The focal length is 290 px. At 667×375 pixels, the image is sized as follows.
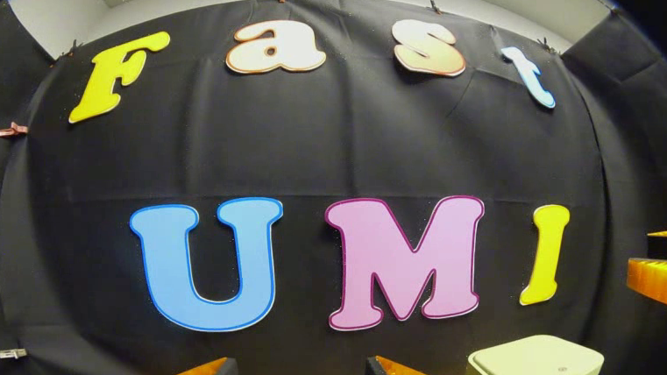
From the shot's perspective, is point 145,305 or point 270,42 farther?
point 270,42

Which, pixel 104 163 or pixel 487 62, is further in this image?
pixel 487 62

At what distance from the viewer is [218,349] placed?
46.5 cm

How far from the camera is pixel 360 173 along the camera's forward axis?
0.530 meters

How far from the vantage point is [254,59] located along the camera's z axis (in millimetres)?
564

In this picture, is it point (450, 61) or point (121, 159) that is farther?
point (450, 61)

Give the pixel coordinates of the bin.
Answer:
[535, 369]

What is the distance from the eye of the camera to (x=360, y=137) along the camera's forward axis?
21.48 inches

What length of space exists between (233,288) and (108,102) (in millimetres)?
609

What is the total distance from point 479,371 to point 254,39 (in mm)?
876

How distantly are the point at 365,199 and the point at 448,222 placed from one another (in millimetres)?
183

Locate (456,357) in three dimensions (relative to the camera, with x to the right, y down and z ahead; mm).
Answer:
(310, 429, 501)

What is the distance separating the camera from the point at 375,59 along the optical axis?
59.6 cm

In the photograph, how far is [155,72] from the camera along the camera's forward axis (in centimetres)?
53.7

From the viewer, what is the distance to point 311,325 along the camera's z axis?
490 millimetres

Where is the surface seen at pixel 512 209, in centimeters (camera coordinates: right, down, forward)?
(41.0, 3.6, 54.7)

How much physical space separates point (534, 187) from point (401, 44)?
1.662 feet

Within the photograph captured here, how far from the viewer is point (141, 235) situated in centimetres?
45.5
